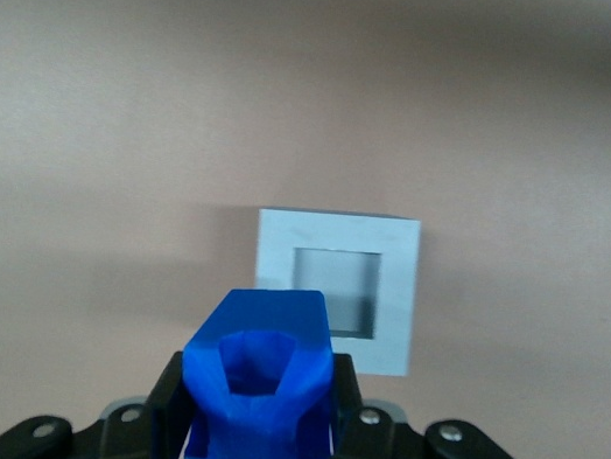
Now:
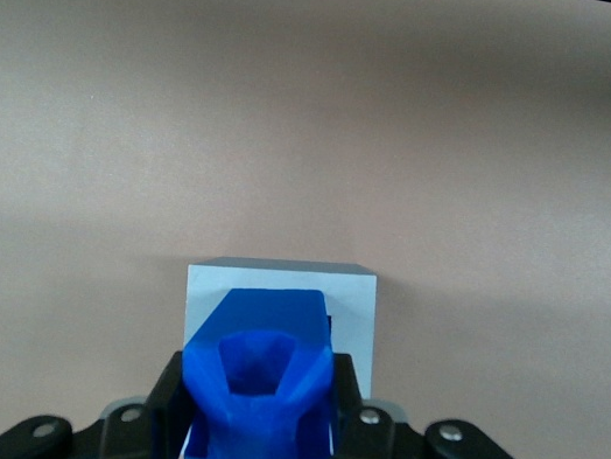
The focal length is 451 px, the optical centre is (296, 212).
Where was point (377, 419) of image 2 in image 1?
on the gripper
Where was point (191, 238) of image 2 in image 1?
[240, 189]
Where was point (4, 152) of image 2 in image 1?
[63, 105]
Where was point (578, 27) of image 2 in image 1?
[588, 8]
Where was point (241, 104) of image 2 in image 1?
[287, 67]
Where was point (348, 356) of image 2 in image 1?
on the gripper
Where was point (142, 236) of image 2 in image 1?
[195, 186]
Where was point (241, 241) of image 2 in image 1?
[285, 192]
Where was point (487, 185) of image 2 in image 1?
[502, 147]
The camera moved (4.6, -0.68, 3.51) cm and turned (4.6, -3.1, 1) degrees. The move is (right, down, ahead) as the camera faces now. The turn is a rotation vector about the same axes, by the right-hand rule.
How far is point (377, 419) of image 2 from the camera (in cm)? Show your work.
Same point in image 1: it moves with the camera, so can't triangulate
Depth ≈ 10.3 cm
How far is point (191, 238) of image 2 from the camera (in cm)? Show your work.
Same point in image 1: (240, 189)
Lens distortion: small
With the camera's turn undone = (240, 189) rotated by (-4.6, 3.1, -1) degrees = (265, 226)
Parallax in x = 265 - 191 = 74 px
Pixels from centre = 265 - 296 = -31 px
Depth = (focal length * move right - pixels from centre * move ahead) / parallax = (451 * 4.6 - (-31) * 3.51) / 74 = (2074.6 - (-108.81)) / 74 = 2183.41 / 74 = 29.5 cm
